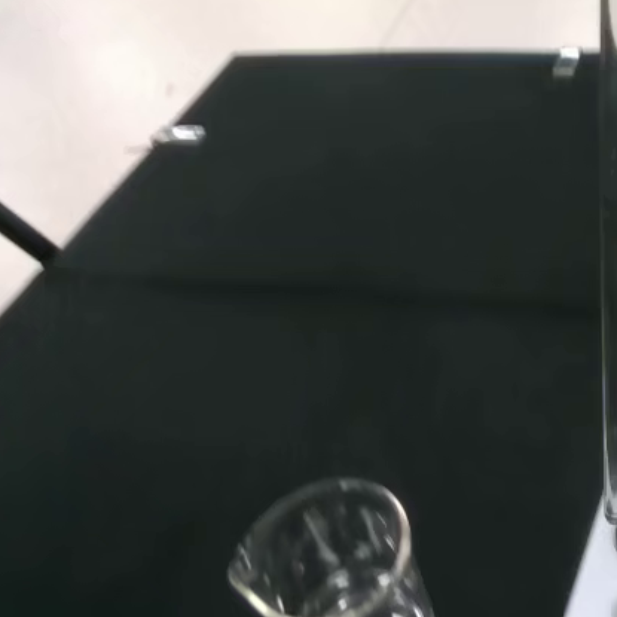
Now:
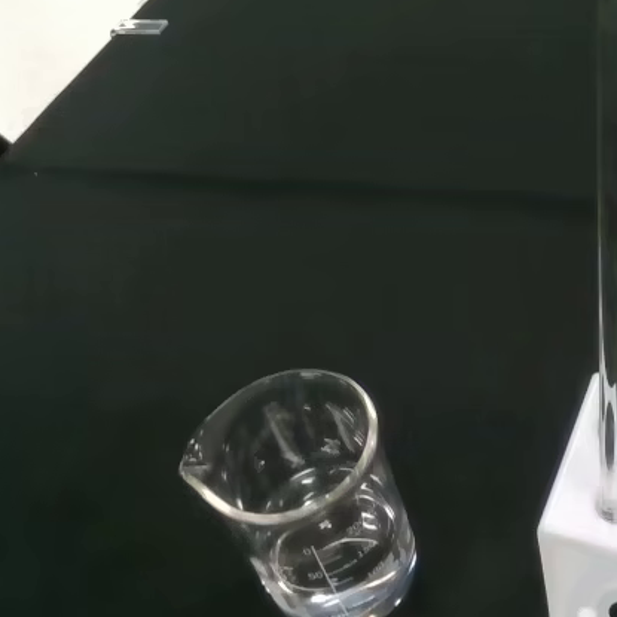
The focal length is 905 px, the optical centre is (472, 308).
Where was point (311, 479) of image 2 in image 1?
[346, 582]
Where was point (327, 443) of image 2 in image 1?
[361, 547]
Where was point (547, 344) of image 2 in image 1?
[564, 446]
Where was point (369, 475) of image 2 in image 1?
[402, 581]
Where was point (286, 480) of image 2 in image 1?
[323, 582]
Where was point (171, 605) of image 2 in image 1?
out of view
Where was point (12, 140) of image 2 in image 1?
[61, 246]
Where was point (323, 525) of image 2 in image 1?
out of view
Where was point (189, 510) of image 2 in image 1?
[228, 608]
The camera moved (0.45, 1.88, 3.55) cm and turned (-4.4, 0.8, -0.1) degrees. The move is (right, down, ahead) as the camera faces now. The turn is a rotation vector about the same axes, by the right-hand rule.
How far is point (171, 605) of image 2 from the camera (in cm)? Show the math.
In image 1: out of view, so can't triangulate
Depth by eye ≈ 39.4 cm
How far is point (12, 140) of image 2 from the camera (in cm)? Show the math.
In image 1: (61, 246)
Lens distortion: too large to triangulate
Depth by eye ≈ 67.7 cm
